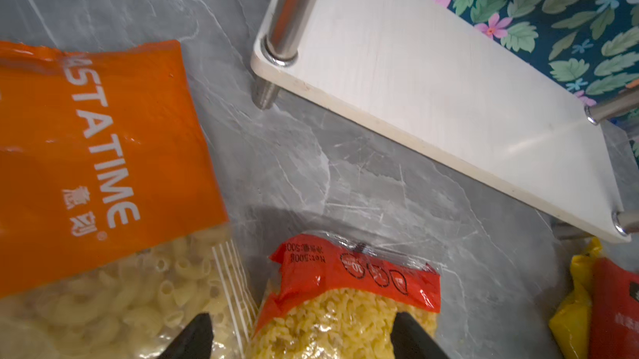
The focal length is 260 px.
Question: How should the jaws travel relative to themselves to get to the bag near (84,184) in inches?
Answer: left: 4.9 inches / up: 0.8 inches / forward: 2.8 inches

